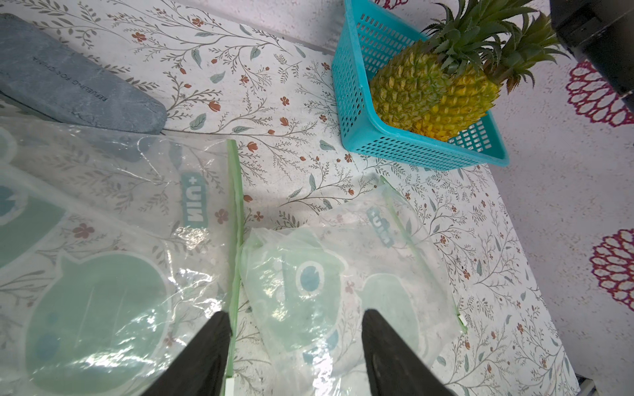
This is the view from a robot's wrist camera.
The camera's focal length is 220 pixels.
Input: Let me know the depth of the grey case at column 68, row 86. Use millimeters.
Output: approximately 216 mm
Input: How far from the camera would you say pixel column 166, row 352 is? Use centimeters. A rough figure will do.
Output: approximately 20 cm
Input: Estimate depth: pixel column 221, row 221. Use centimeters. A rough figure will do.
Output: approximately 26 cm
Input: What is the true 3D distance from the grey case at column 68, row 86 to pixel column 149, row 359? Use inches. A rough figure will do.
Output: approximately 10 in
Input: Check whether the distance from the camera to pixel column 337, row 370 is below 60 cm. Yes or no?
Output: yes
